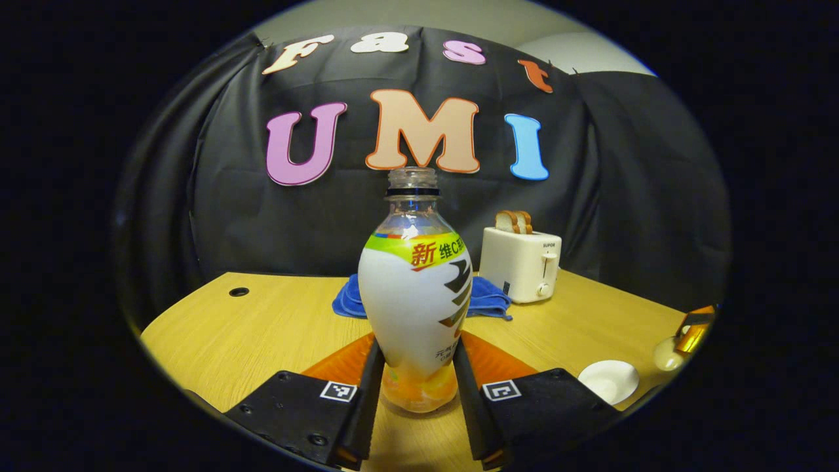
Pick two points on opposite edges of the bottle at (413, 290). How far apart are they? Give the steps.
Actual span ~ 5.3 cm
Endpoints: (359, 290), (470, 290)
Span in the image = 470 - 359 = 111 px
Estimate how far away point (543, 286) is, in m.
0.371
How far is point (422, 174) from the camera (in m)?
0.096
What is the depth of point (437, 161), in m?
0.595
